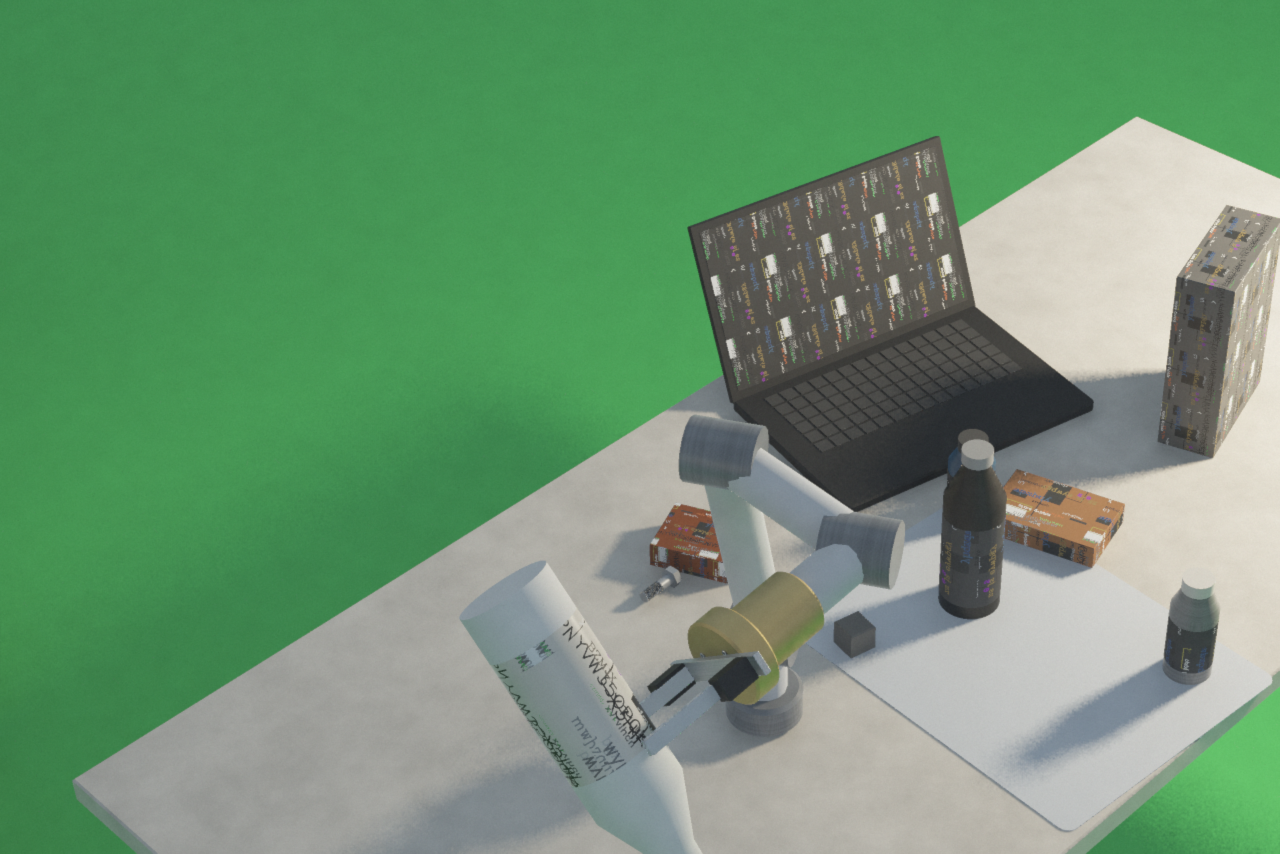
closer: the point at <882, 210> or the bottle at <972, 536>	the bottle at <972, 536>
the laptop at <867, 329> distance from lens	2.78 m
the point at <825, 488> depth value	2.60 m
lens-to-block at <854, 634> distance	2.40 m
less depth (the point at <769, 398> vs the point at <1244, 734>)	the point at <769, 398>
the point at <1014, 93> vs the point at <1162, 708> nearer	the point at <1162, 708>
the point at <210, 620> distance from lens	3.88 m
